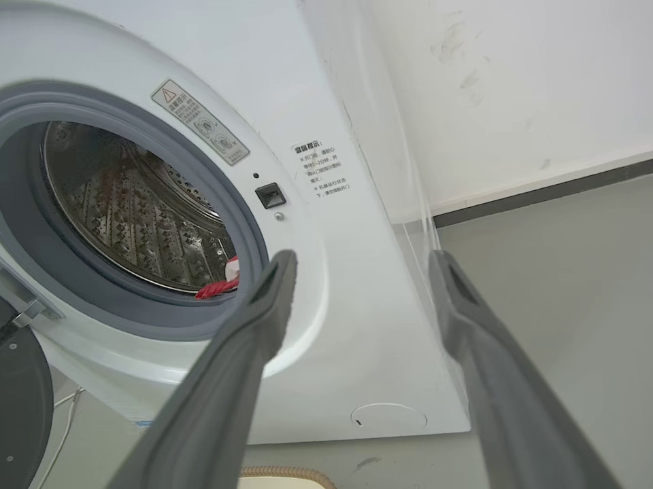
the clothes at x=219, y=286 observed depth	54 cm
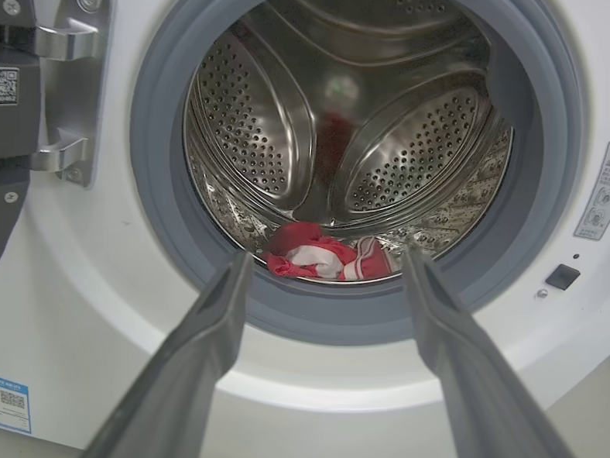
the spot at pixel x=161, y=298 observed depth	38 cm
